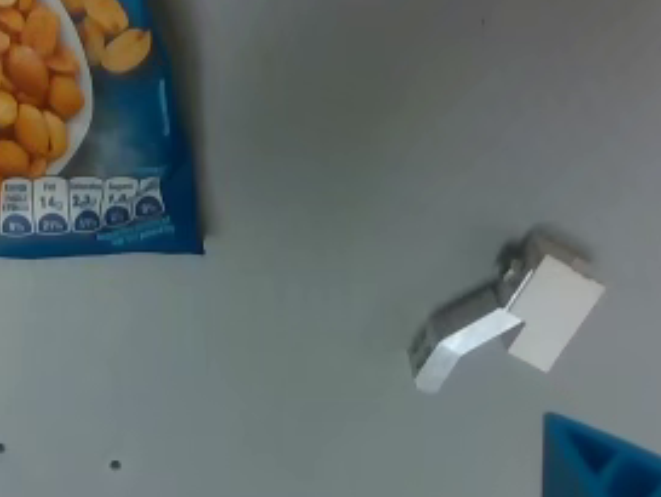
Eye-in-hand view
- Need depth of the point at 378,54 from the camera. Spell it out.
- forty-one centimetres
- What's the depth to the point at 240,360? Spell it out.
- forty-four centimetres
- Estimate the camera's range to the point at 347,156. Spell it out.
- forty-two centimetres
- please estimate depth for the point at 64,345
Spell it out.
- forty-four centimetres
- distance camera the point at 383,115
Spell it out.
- forty-two centimetres
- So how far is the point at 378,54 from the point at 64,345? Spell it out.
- thirteen centimetres
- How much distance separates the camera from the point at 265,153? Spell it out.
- forty-two centimetres
